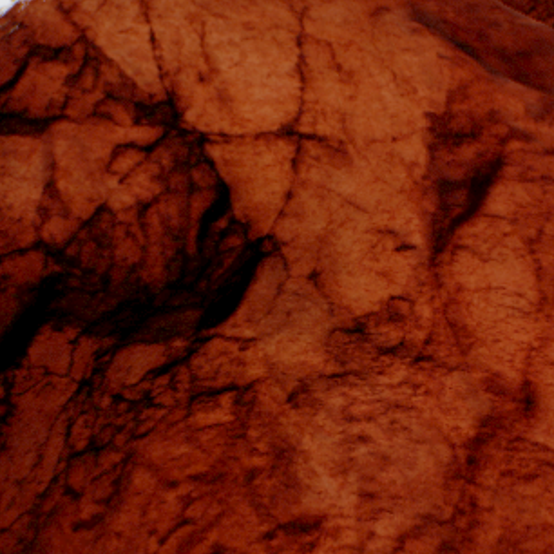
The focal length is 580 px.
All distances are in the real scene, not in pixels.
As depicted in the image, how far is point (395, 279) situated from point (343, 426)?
6.38 feet

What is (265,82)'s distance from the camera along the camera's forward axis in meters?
8.62

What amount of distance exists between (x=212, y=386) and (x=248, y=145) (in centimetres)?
348

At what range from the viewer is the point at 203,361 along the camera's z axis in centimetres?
665

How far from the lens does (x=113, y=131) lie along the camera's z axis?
872cm

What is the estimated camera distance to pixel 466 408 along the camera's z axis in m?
5.70

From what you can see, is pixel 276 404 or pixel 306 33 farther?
pixel 306 33

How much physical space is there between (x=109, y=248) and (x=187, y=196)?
4.02 feet

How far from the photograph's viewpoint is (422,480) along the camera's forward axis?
5.33 meters

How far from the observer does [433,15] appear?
9.36 m

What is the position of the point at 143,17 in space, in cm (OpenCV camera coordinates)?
(-167, -340, 914)

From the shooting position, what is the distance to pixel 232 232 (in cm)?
802

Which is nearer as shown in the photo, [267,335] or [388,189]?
[267,335]

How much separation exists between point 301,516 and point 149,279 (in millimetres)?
3946

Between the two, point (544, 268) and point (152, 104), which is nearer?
point (544, 268)

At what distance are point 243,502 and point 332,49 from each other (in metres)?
6.35

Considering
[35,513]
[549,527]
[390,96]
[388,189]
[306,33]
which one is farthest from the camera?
[306,33]

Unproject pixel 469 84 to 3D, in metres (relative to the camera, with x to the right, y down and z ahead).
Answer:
(2.74, -2.65, 8.35)

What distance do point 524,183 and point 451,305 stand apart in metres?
2.40

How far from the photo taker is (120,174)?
8.54m

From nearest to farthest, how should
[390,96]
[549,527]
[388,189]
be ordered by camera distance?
[549,527]
[388,189]
[390,96]

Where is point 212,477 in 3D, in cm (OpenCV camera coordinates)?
(-62, 198, 566)

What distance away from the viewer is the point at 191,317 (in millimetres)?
7350
